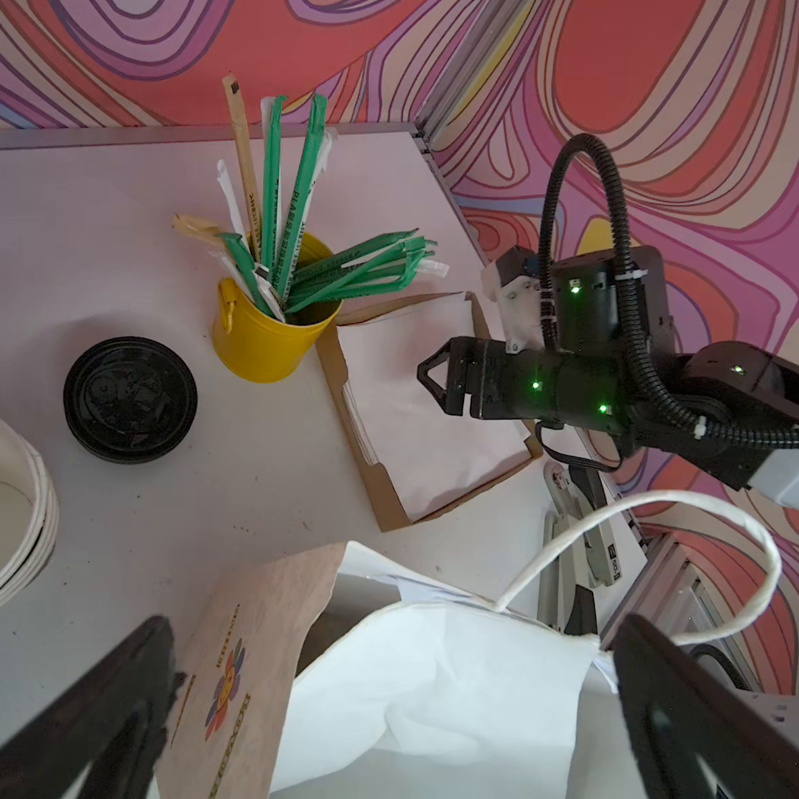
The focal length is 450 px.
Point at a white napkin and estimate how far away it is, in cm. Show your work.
Pixel: (441, 454)
Edges: (390, 313), (469, 490)
Apparent size = √((469 − 390)² + (490 − 313)²) = 194 px
True size ≈ 20.1 cm
Distance = focal length × true size / apparent size = 450 × 20.1 / 194 = 46.6 cm
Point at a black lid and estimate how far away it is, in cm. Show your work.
Pixel: (127, 390)
Edges: (130, 336), (130, 462)
Apparent size = 462 − 336 = 126 px
True size ≈ 9.3 cm
Distance = focal length × true size / apparent size = 450 × 9.3 / 126 = 33.2 cm
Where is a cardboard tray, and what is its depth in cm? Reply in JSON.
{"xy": [392, 519], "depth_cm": 44.1}
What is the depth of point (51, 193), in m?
0.416
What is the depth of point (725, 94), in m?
0.485
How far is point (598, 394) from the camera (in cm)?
33.5
